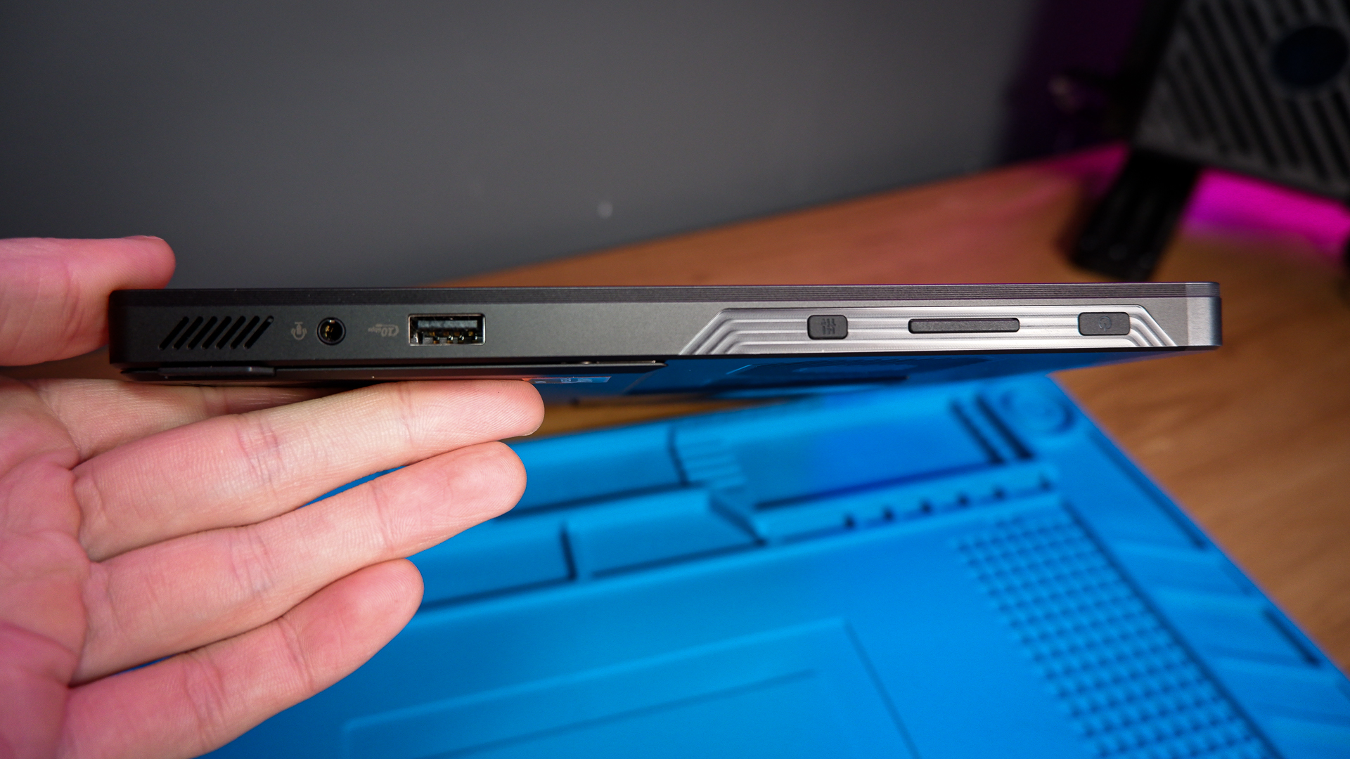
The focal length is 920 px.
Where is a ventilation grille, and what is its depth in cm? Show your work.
Pixel: (215, 332)
Opposite edges: (159, 341), (270, 326)
Size in the image = sqrt((270 - 159)^2 + (341 - 326)^2) = 112 px
Actual size ≈ 2.0 cm
Distance from the camera = focal length * actual size / size in the image = 920 * 2.0 / 112 = 16.4 cm
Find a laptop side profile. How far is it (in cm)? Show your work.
Pixel: (644, 331)
Opposite edges: (110, 347), (1219, 331)
Size in the image = sqrt((1219 - 110)^2 + (347 - 331)^2) = 1109 px
Actual size ≈ 20.4 cm
Distance from the camera = focal length * actual size / size in the image = 920 * 20.4 / 1109 = 16.9 cm
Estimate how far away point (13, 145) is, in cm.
24.5
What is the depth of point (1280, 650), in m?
0.23
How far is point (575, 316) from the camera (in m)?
0.17
